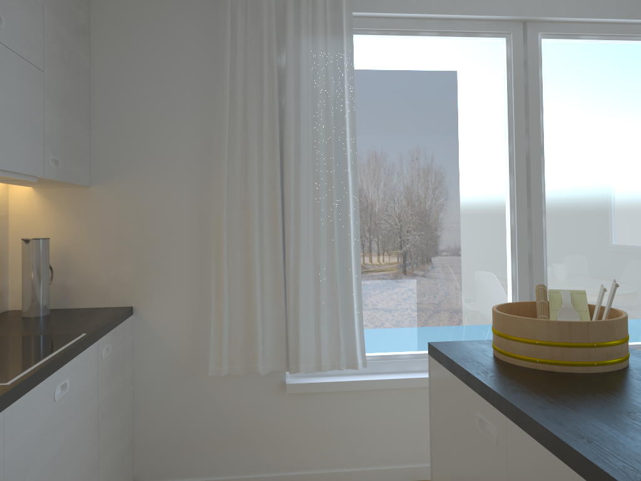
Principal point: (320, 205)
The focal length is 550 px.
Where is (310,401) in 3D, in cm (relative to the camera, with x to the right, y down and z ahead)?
(-5, 101, 285)

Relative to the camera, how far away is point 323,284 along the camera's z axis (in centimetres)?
277

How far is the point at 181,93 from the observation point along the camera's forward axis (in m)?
2.82

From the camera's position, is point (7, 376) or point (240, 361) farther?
point (240, 361)

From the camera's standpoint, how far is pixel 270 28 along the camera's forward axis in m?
2.82

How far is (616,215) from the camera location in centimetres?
316

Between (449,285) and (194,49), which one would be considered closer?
(194,49)

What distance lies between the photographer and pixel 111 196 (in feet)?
9.10

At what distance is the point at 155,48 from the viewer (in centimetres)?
282

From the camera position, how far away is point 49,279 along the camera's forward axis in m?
2.73

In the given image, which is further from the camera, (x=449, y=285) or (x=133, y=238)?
(x=449, y=285)

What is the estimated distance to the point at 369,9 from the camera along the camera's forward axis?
2.94m

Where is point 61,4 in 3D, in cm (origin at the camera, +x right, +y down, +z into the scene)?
(-111, -86, 239)

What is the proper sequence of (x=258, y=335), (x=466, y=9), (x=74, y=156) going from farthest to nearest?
1. (x=466, y=9)
2. (x=258, y=335)
3. (x=74, y=156)

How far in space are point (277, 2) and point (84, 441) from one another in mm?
2182

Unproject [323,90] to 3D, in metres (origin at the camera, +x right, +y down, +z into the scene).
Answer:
(0.02, -0.59, 2.83)

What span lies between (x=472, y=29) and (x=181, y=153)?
1718 mm

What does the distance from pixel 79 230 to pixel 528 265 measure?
2.37 metres

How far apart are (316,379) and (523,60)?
2.07 metres

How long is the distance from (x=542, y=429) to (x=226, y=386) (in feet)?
6.51

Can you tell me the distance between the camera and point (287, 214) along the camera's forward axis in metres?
2.76

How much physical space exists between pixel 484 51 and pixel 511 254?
114 cm

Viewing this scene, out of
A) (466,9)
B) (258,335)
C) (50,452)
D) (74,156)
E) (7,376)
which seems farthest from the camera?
(466,9)
